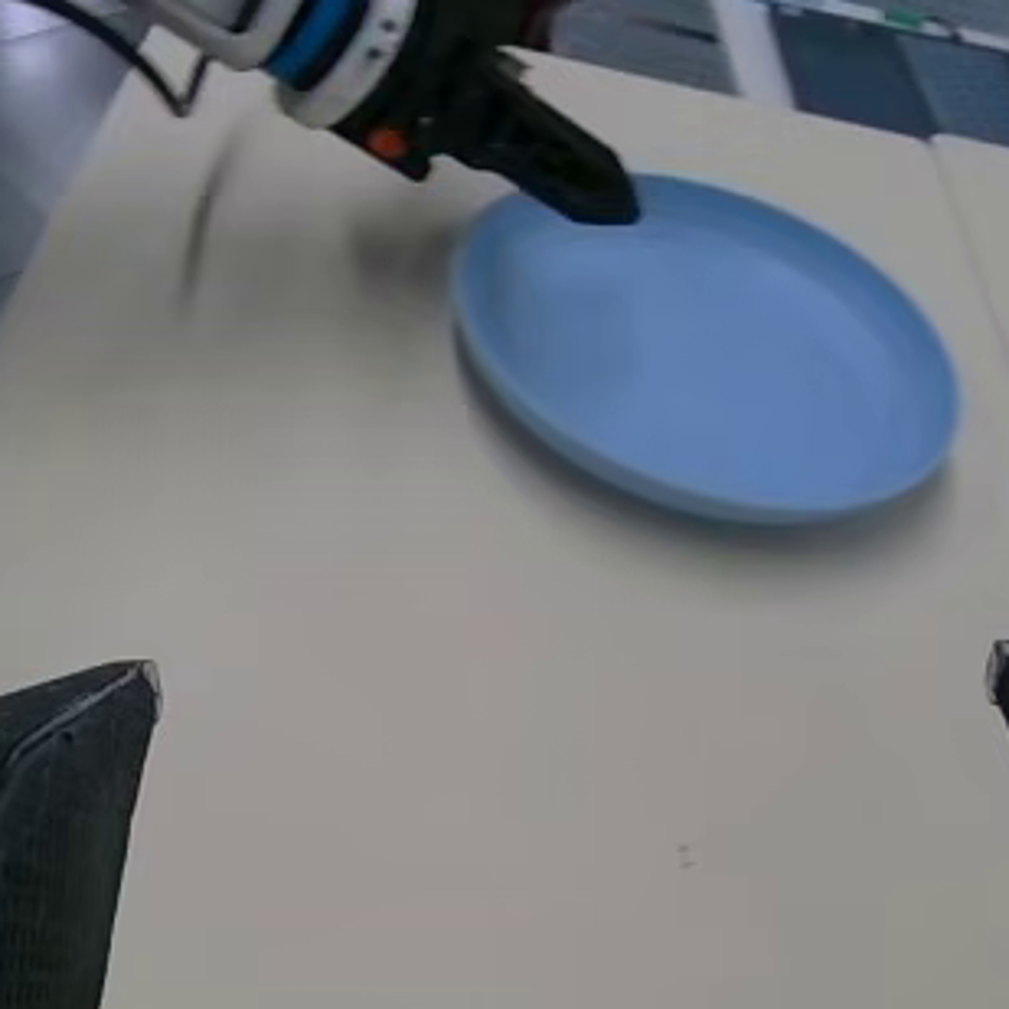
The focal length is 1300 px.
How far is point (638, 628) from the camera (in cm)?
38.0
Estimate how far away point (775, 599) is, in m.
0.399
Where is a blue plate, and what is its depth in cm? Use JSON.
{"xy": [710, 357], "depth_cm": 47.4}
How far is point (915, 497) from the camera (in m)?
0.444
